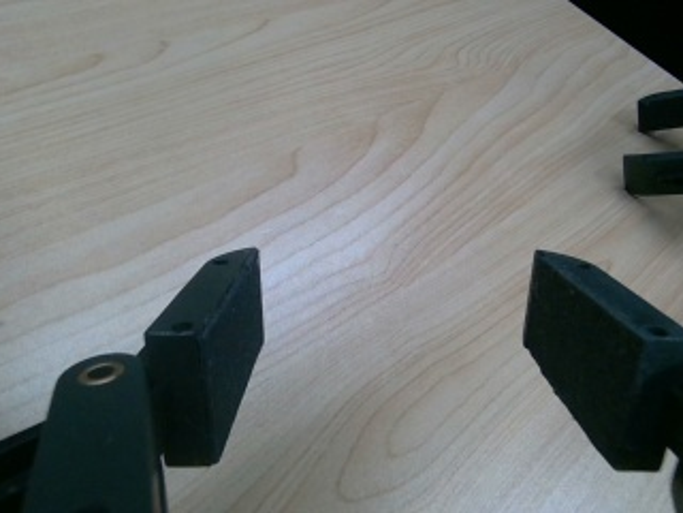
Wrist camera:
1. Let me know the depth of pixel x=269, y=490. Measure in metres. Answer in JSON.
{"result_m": 0.141}
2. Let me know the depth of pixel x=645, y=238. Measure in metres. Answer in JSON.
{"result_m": 0.247}
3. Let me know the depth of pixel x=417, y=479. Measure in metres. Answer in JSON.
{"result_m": 0.153}
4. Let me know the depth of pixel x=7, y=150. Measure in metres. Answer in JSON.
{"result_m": 0.186}
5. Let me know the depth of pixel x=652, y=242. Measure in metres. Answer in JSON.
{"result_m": 0.246}
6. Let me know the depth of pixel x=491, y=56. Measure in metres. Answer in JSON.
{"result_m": 0.313}
